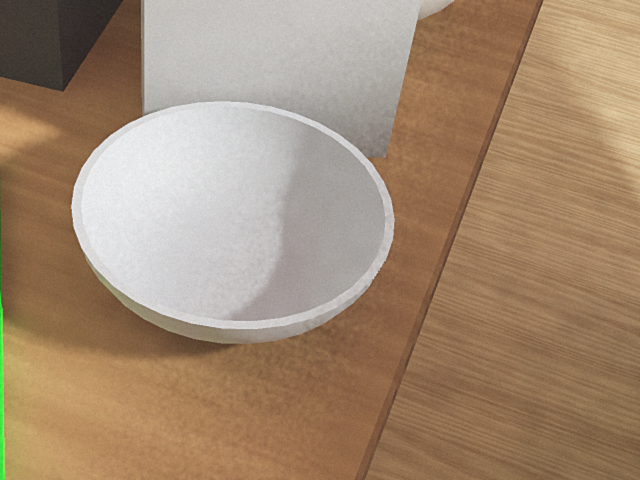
How much distance separates the camera from the bowl at <232, 221>? Reply in plain English.
The distance between the camera and the bowl at <232, 221> comes out to 14.4 inches.
Give the depth of point <135, 62> relative to the camera. Reply in plain English.
The range from the camera to point <135, 62> is 16.9 inches.
Please report the distance between the lens and point <327, 255>. Reply in plain English.
The picture puts point <327, 255> at a depth of 14.0 inches.
Point <13, 306> and point <2, 31>: which is further from the camera? Reply in plain English.
In terms of distance to the camera, between point <13, 306> and point <2, 31> the larger belongs to point <2, 31>.
Camera distance of point <109, 265>? Reply in plain English.
The z-distance from the camera to point <109, 265> is 13.0 inches.
Where along the depth axis is point <252, 101>, counting from the camera? Reply in plain English.
Measured from the camera, point <252, 101> is 14.8 inches away.
